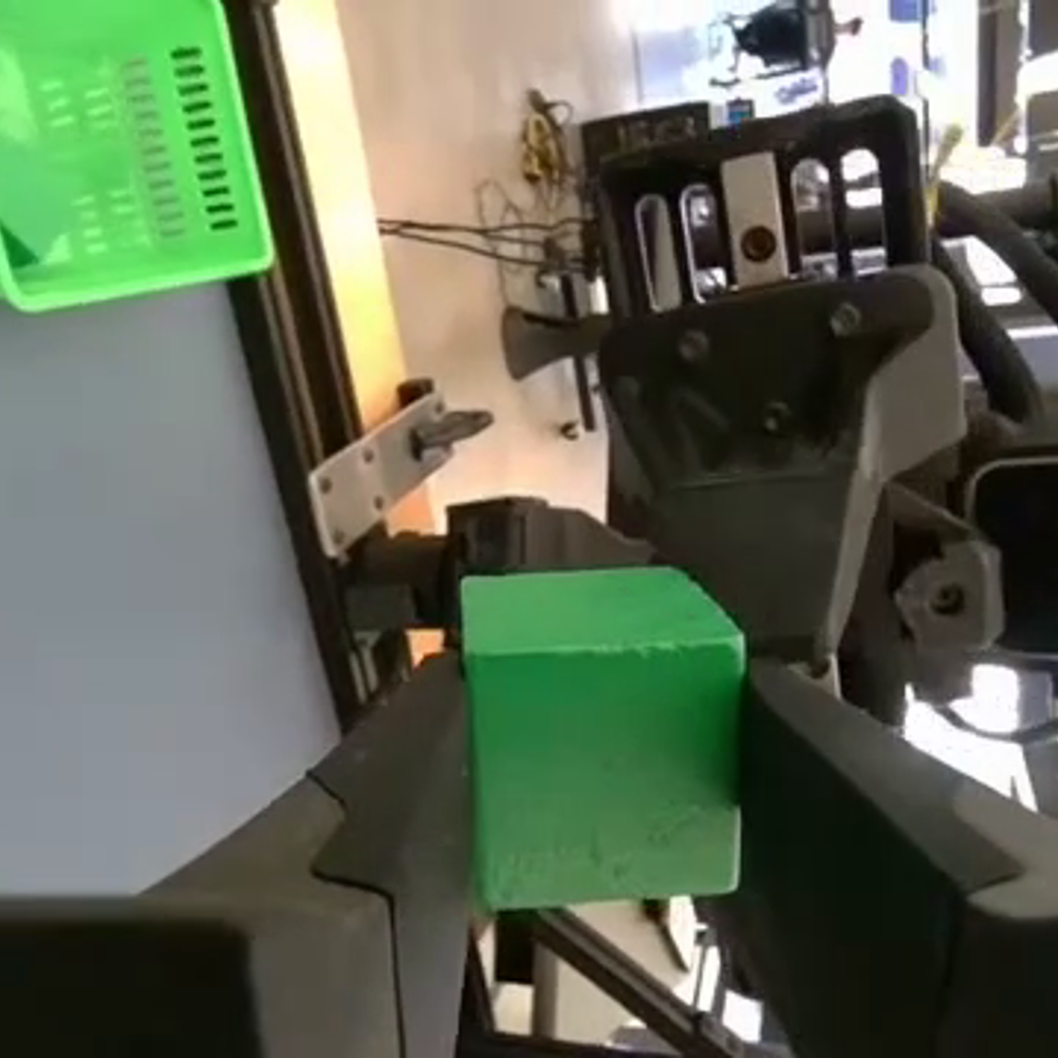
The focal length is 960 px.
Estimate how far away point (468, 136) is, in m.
2.87
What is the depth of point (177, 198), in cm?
42.0
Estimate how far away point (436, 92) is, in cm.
268.0
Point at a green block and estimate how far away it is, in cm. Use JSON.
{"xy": [606, 650], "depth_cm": 9.6}
